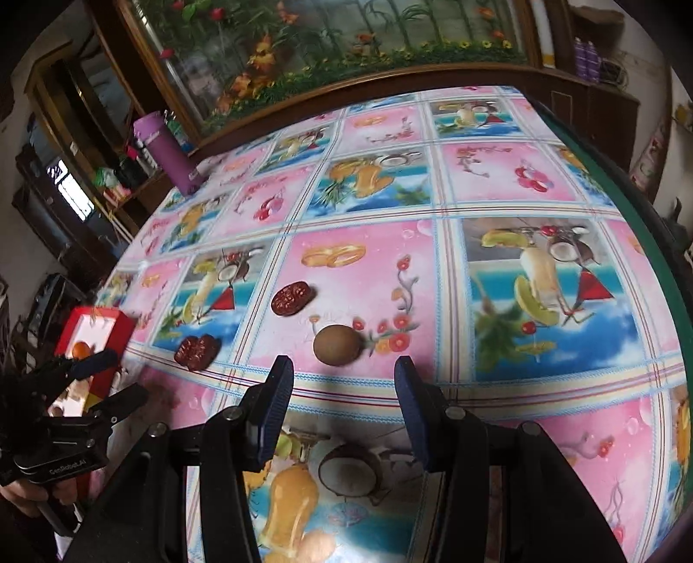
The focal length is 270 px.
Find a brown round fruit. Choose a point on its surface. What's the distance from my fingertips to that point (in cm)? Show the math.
Where the fingertips would meet: pixel (345, 366), depth ≈ 12.9 cm
Brown round fruit: pixel (338, 344), depth ≈ 13.6 cm
Ahead = object depth - fingertip depth = 13.6 - 12.9 = 0.7 cm
Right of the fingertips ≈ -0.4 cm
Down from the fingertips ≈ -0.9 cm
Distance = √(ahead² + right² + down²) = √(0.7² + (-0.4)² + (-0.9)²) = 1.2 cm
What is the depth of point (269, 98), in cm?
97.8
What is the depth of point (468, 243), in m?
0.167
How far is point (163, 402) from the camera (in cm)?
16.8
